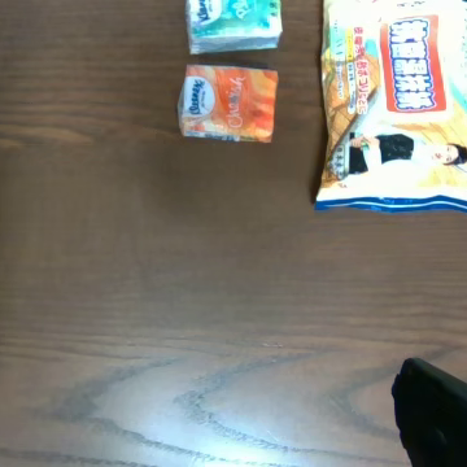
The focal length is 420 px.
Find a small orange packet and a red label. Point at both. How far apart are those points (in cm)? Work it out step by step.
Small orange packet: at (228, 92), depth ≈ 32.8 cm
Red label: at (415, 96), depth ≈ 31.0 cm
Gap in the image plane ≈ 13.7 cm
Depth gap = 32.8 − 31.0 = 1.8 cm
Total distance = √(gap in the image plane² + depth gap²) = √(13.7² + 1.8²) = 13.8 cm
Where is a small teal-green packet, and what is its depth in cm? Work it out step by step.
Position in the image: (231, 25)
Opposite edges: (188, 27), (280, 27)
Size in pixels = 280 − 188 = 92 px
Actual size ≈ 7.3 cm
Depth = focal length × actual size / size in pixels = 420 × 7.3 / 92 = 33.3 cm
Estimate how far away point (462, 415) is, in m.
0.070
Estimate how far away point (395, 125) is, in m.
0.306
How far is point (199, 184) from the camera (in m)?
0.348
